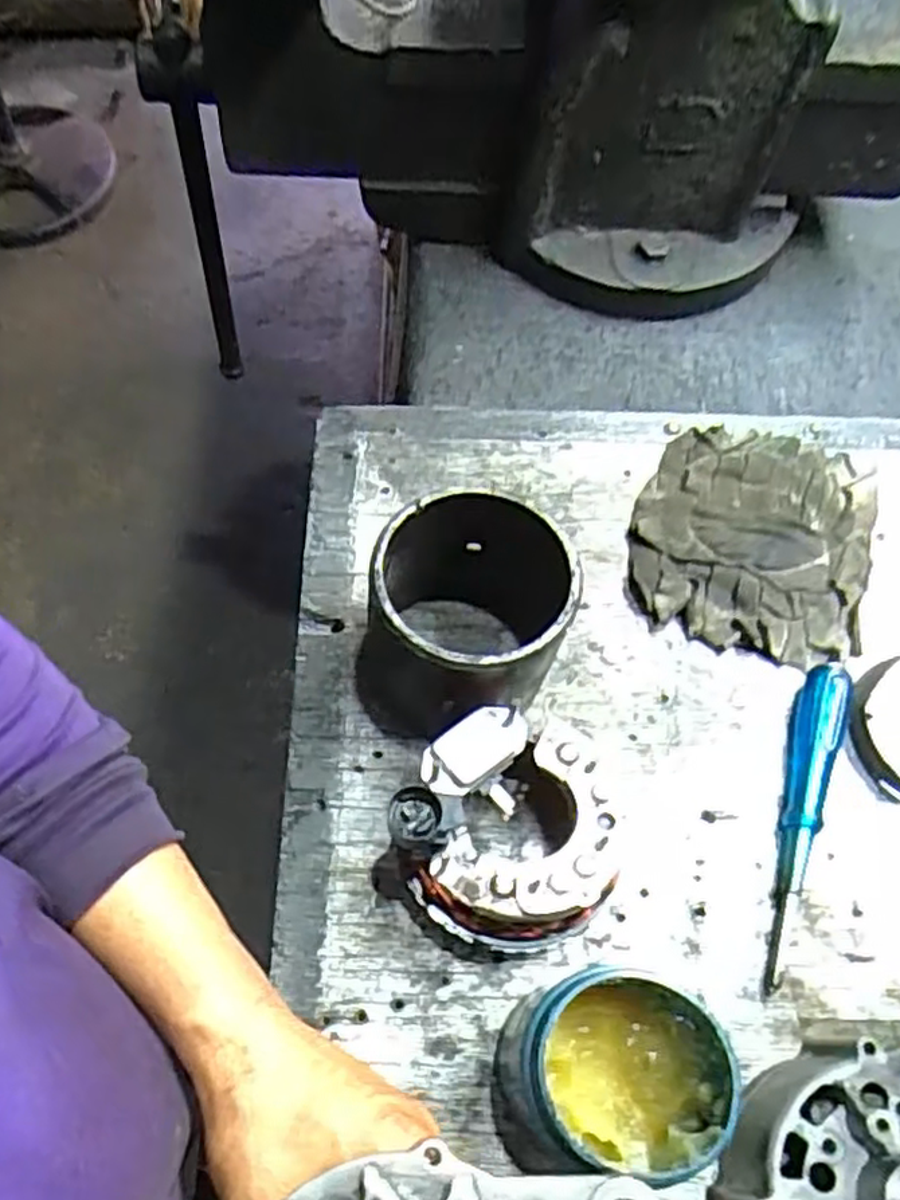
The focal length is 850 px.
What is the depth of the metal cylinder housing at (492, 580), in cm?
49.4
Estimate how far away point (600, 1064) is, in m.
0.372
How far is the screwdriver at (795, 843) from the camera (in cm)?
49.4
